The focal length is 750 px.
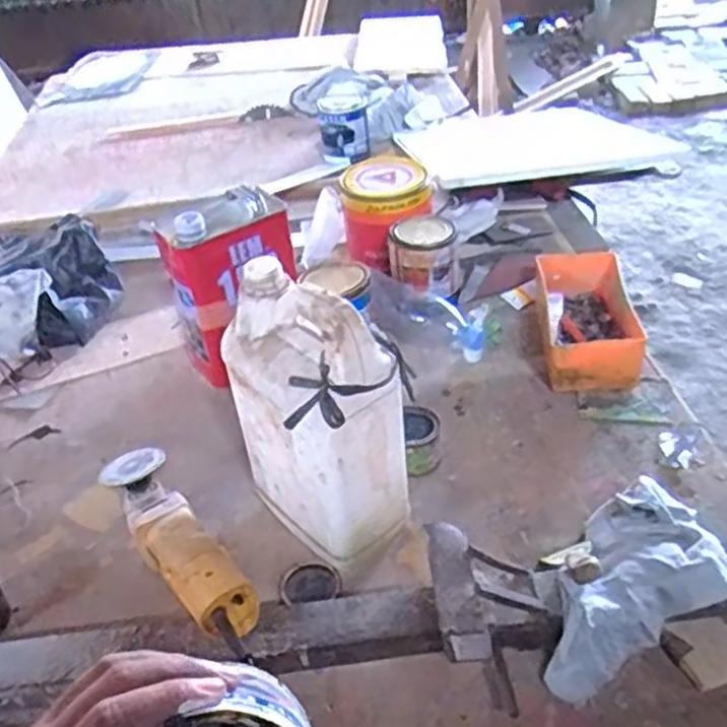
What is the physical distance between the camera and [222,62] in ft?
7.45

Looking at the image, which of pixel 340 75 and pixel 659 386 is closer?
pixel 659 386

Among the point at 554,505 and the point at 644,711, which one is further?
the point at 554,505

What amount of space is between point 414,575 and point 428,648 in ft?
0.36

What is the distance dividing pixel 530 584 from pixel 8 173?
1.59 metres

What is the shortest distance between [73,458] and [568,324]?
73.7cm

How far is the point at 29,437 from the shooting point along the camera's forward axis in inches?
41.10

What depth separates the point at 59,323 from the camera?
46.68 inches

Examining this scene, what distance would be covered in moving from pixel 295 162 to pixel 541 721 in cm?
129.4

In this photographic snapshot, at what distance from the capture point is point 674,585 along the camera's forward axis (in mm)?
698

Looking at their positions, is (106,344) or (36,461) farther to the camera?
(106,344)

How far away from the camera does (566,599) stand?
2.312 ft

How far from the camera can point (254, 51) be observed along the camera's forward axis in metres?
2.33

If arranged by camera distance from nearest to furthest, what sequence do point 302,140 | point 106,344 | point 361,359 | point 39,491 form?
point 361,359 < point 39,491 < point 106,344 < point 302,140

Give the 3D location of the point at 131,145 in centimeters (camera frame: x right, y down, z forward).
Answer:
(-57.2, -53.7, 184.5)

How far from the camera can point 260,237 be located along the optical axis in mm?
1005

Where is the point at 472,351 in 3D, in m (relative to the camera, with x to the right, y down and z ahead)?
(0.157, -0.017, 1.077)

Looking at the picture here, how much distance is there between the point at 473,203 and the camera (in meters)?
1.36

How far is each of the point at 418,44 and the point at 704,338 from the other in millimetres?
1264

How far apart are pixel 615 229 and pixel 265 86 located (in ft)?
4.47

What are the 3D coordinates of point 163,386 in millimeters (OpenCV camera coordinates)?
(-301, 34, 1129)

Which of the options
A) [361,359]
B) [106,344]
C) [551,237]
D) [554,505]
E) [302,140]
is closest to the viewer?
[361,359]

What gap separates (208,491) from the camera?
0.95 metres
